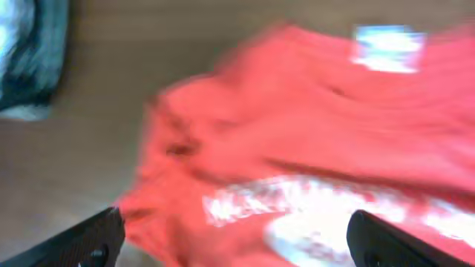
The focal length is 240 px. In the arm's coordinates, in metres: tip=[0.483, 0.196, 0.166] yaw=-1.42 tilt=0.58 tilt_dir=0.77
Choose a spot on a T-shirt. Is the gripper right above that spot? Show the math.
T-shirt: pixel (297, 148)
Spot straight below the gripper: (292, 171)
Offset right in the image ≈ 0.005 m
Offset up in the image ≈ 0.025 m
Image right, in the arm's axes = (cos(yaw), sin(yaw)) = (cos(-1.42), sin(-1.42)) = (0.150, -0.989)
Image up, in the arm's axes = (-sin(yaw), cos(yaw)) = (0.989, 0.150)
Move = offset right × image right + offset up × image up = 0.005 × (0.150, -0.989) + 0.025 × (0.989, 0.150) = (0.025, -0.001) m
New position = tip + move = (0.483, 0.196) + (0.025, -0.001) = (0.508, 0.195) m
Distance to move = √(0.025² + (-0.001)²) = 0.025 m
Lined up (within 0.02 m)? 0.025 ≥ 0.02, so no
